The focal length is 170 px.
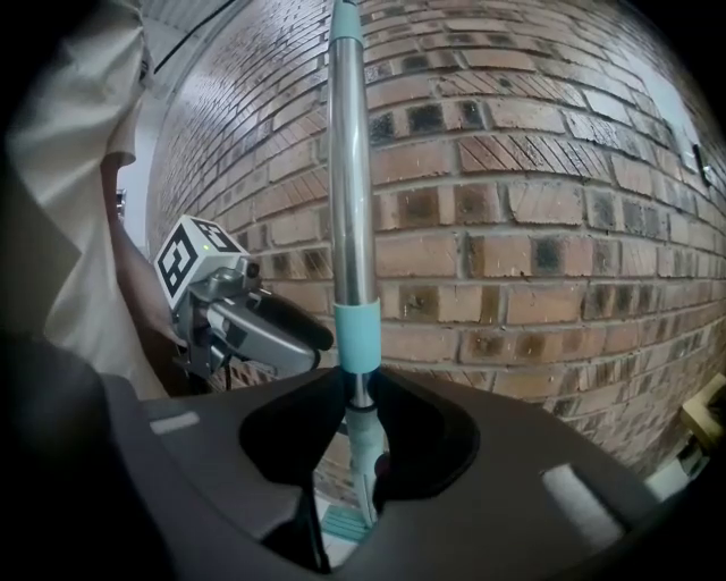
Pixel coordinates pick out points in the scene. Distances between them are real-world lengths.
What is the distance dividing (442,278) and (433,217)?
7.5 centimetres

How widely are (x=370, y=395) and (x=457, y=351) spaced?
6.45 inches

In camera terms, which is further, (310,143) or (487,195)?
(310,143)

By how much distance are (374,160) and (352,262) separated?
0.656ft

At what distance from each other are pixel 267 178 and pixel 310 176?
0.117 metres

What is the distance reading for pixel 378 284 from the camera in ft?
0.765

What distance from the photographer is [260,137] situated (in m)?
0.277

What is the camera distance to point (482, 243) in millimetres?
173

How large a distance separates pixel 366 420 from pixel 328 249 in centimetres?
22.1

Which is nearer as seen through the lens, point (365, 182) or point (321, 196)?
point (365, 182)

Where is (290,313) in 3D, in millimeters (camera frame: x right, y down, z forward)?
(-83, 33, 186)

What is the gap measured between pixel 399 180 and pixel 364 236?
0.166 metres

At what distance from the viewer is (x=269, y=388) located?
0.061 meters

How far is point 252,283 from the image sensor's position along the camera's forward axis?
18.0 centimetres

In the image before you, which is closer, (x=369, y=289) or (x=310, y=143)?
(x=369, y=289)

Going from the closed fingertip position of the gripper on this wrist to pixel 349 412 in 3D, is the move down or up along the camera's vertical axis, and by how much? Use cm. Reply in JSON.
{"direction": "down", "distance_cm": 3.3}

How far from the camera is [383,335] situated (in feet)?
0.798

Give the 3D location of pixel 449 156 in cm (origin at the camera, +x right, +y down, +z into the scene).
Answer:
(10.5, -15.8, 16.7)

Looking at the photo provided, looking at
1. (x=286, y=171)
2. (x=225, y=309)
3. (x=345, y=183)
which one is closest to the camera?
(x=345, y=183)

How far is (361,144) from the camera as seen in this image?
0.247 ft

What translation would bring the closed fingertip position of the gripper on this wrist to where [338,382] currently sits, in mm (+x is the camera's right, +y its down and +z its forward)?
(-7, 3, -16)

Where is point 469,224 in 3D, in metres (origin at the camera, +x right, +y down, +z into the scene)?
(0.123, -0.071, 0.176)

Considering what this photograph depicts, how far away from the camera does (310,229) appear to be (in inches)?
10.27

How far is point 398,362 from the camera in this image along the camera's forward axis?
24.1cm

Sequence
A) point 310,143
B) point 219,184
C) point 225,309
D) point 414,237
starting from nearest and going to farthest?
point 225,309
point 414,237
point 310,143
point 219,184

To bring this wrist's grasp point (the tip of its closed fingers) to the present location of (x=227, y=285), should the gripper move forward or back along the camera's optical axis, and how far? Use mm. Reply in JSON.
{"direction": "forward", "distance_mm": 33}

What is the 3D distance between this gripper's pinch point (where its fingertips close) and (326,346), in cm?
8.2
